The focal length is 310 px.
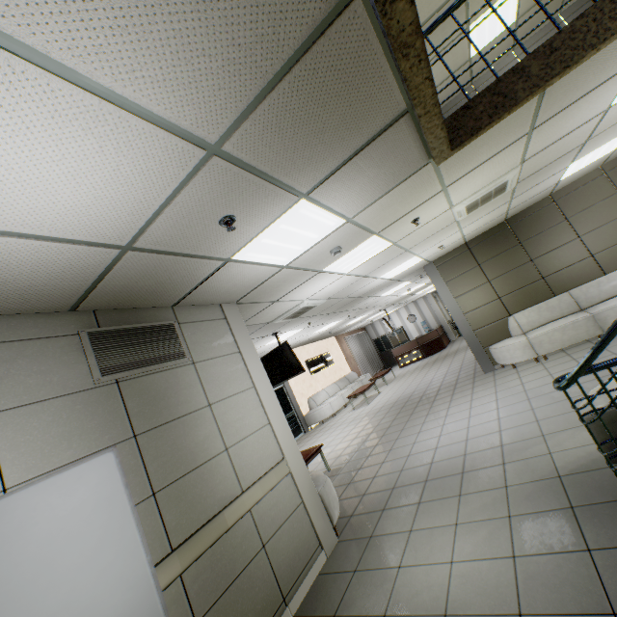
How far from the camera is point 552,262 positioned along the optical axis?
7.34m

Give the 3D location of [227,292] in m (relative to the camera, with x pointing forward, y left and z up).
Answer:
(3.87, 1.02, 0.20)

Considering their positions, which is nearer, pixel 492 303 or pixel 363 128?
pixel 363 128

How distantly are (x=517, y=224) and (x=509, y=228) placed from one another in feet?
0.58

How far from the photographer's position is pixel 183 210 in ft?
6.88

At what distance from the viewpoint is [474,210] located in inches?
210

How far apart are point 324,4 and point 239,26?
379 mm

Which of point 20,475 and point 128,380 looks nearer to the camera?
point 20,475

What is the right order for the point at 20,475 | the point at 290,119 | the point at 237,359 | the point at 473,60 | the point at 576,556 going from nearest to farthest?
the point at 290,119, the point at 20,475, the point at 576,556, the point at 237,359, the point at 473,60

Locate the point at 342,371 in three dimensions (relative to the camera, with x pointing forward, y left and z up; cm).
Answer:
(1659, -184, -340)

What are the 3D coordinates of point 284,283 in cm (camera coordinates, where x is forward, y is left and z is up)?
(459, 35, 37)

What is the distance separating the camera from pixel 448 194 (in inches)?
164

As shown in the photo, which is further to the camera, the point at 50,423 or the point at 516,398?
the point at 516,398

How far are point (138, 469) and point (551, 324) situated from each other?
816cm

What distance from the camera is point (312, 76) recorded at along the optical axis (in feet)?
5.21

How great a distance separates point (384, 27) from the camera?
1.41m

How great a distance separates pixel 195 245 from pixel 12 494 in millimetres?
1882

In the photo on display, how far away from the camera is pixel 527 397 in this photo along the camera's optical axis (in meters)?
5.30

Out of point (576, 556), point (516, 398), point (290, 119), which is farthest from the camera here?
point (516, 398)

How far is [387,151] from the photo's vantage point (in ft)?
8.32

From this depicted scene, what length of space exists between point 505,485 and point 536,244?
6.40m

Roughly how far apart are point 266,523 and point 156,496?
1238mm

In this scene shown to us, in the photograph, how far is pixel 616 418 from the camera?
262cm
